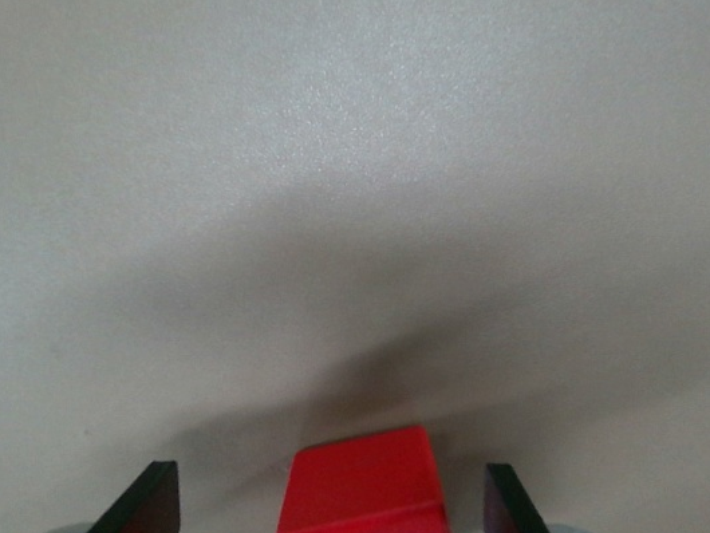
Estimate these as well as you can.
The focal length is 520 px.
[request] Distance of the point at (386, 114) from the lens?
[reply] 6.6 inches or so.
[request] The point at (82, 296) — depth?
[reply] About 7.0 inches from the camera.
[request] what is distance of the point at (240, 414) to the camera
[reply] Somewhere near 7.2 inches.
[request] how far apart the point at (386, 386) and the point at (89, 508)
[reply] roughly 4.7 inches
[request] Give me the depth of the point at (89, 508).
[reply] That's 7.5 inches.
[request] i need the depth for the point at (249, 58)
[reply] I'd say 6.5 inches.
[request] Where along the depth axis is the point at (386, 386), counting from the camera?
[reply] The depth is 7.2 inches.
